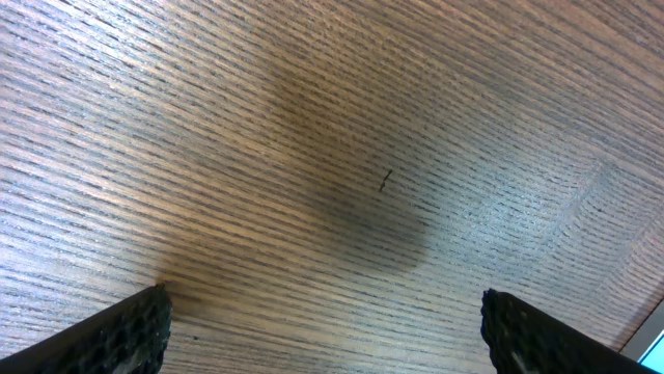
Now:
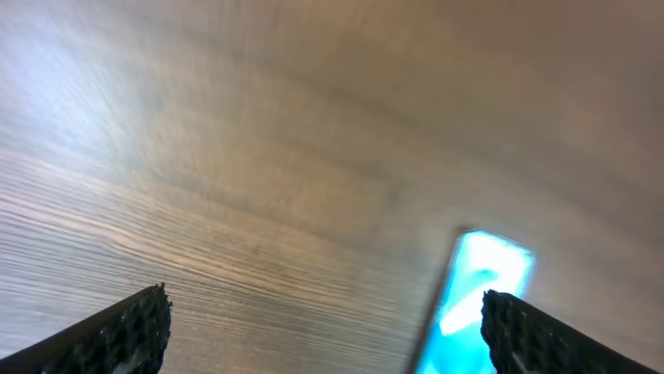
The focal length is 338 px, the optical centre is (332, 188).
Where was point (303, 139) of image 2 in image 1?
[447, 18]
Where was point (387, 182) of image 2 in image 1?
[609, 140]
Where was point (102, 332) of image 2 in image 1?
on the gripper
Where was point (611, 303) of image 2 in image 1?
out of view
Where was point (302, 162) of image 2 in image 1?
[434, 81]
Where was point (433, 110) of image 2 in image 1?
out of view
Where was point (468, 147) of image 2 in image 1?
out of view
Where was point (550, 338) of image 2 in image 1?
on the gripper
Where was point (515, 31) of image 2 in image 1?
out of view
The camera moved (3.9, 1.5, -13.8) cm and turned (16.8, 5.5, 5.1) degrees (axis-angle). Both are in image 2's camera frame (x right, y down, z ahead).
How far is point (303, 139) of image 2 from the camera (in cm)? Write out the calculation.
In image 1: (447, 18)
Lens distortion: small
Without the rotation = (447, 18) rotated by (-16.8, -5.5, -5.1) degrees = (393, 125)
Parallax in x = 393 - 303 = 90 px
Pixels from centre = 393 - 332 = 61 px
Depth = (focal length · move right - pixels from centre · move ahead) / parallax = (338 · 3.9 - 61 · (-13.8)) / 90 = (1318.2 - (-841.8)) / 90 = 2160 / 90 = 24.0 cm
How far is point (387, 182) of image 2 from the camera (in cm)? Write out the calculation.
In image 1: (609, 140)
Lens distortion: small
Without the rotation = (609, 140) rotated by (-16.8, -5.5, -5.1) degrees = (556, 218)
Parallax in x = 556 - 387 = 169 px
Pixels from centre = 556 - 332 = 224 px
Depth = (focal length · move right - pixels from centre · move ahead) / parallax = (338 · 3.9 - 224 · (-13.8)) / 169 = (1318.2 - (-3091.2)) / 169 = 4409.4 / 169 = 26.1 cm
